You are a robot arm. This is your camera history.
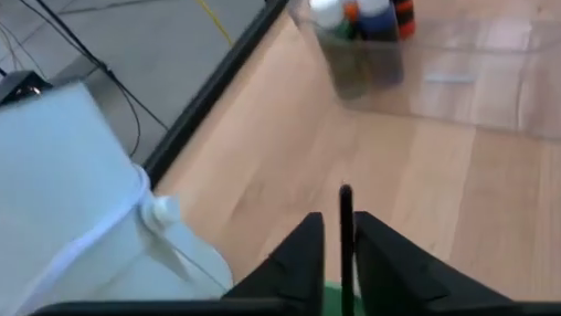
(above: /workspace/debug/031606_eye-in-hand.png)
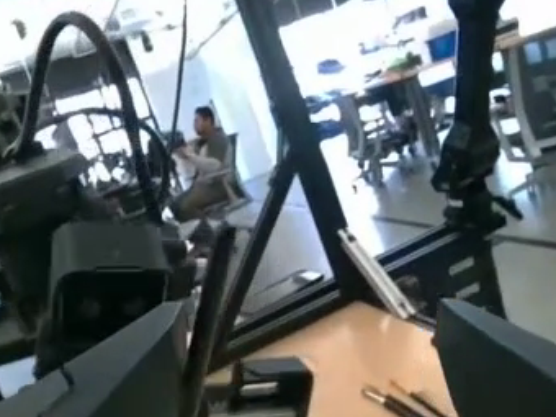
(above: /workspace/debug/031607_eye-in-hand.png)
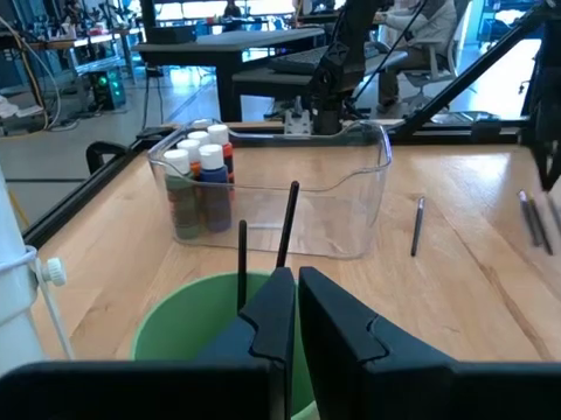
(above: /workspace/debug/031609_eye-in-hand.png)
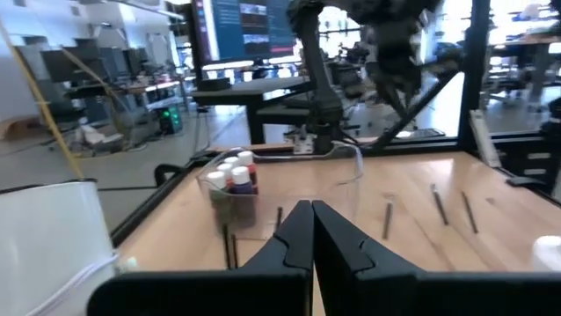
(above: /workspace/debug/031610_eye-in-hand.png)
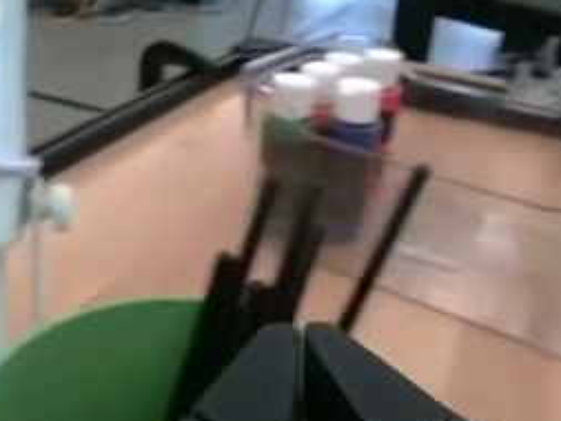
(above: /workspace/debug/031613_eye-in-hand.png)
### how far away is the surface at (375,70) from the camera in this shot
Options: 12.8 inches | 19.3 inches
19.3 inches

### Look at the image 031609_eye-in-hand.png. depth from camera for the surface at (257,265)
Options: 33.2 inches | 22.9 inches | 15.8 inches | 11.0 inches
15.8 inches

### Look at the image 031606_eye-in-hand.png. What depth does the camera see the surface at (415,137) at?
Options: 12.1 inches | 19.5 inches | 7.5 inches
12.1 inches

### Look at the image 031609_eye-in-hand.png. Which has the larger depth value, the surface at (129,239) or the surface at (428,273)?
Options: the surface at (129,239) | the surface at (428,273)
the surface at (129,239)

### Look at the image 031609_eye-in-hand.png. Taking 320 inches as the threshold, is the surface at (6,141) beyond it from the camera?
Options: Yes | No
No

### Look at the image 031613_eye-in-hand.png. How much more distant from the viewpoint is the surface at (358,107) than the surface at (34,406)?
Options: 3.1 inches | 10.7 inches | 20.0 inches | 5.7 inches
10.7 inches

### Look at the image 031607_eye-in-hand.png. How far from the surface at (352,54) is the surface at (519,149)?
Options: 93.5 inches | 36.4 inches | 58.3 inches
93.5 inches

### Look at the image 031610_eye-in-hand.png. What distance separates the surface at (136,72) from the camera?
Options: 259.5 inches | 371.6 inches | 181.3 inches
181.3 inches

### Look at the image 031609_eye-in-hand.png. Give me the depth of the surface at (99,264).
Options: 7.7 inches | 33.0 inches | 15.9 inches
15.9 inches

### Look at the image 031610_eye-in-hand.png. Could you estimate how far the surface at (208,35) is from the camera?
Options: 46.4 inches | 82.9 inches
46.4 inches

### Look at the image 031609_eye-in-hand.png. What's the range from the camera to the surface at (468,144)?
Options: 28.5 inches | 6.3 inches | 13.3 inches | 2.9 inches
28.5 inches

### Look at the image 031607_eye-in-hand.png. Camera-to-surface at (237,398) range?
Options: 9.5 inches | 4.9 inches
9.5 inches

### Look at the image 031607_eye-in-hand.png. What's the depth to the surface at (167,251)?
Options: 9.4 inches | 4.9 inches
9.4 inches

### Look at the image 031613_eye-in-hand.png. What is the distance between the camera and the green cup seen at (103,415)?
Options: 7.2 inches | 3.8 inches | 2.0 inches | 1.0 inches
7.2 inches

